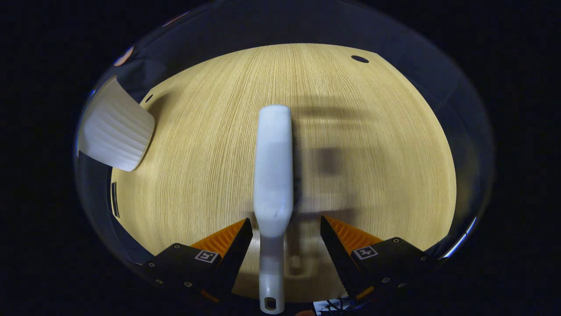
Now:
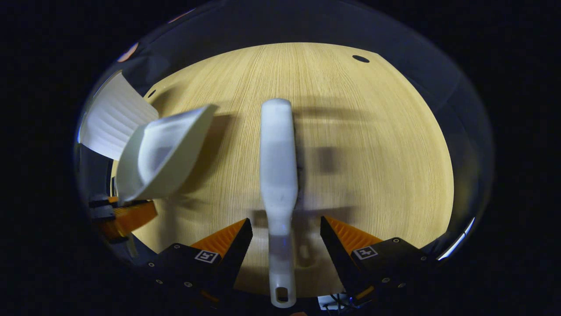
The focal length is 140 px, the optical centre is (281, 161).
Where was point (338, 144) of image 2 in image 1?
[336, 144]
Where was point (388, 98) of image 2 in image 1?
[389, 98]
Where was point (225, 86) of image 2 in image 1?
[221, 90]
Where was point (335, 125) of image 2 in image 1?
[334, 126]
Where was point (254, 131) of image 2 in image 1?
[250, 137]
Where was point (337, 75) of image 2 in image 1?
[335, 76]
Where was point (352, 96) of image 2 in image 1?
[351, 97]
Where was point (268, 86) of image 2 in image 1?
[264, 89]
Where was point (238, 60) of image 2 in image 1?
[234, 63]
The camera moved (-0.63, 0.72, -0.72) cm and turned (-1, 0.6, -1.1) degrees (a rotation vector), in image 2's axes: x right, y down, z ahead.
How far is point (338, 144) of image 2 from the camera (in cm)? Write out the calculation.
In image 1: (336, 144)
Lens distortion: small
Without the rotation = (336, 144) rotated by (1, -0.6, 1.1) degrees = (335, 143)
Disparity in x = 335 - 338 = -3 px, too small to triangulate
Depth by eye ≈ 18.9 cm
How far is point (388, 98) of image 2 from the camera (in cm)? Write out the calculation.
In image 1: (389, 98)
Lens distortion: too large to triangulate
Depth by eye ≈ 21.1 cm
